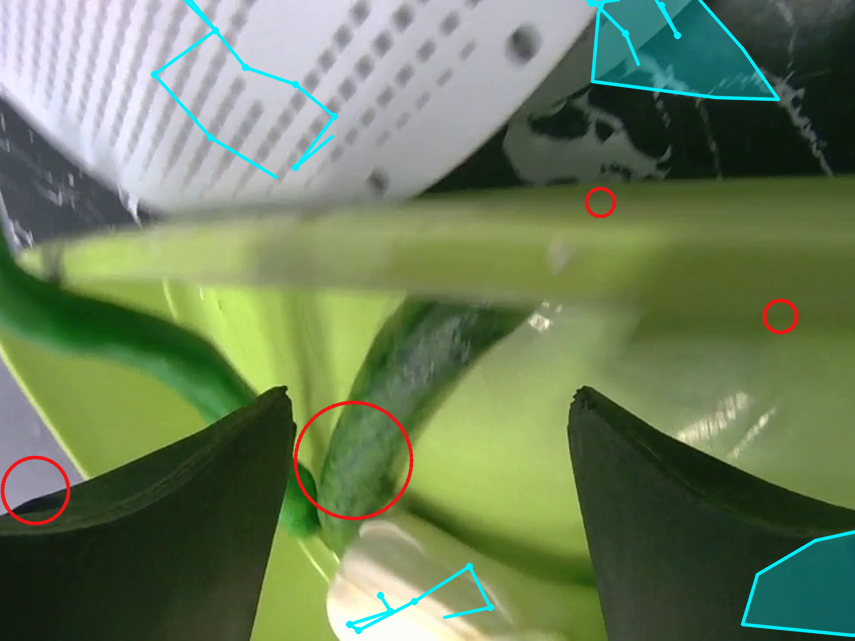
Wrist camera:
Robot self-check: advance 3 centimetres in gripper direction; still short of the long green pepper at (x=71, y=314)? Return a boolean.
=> False
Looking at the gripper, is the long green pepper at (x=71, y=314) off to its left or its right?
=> Left.
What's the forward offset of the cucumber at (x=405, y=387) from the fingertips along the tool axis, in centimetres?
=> 1.1 centimetres.
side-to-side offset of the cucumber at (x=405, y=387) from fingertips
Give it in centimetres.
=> Left by 0.7 centimetres.
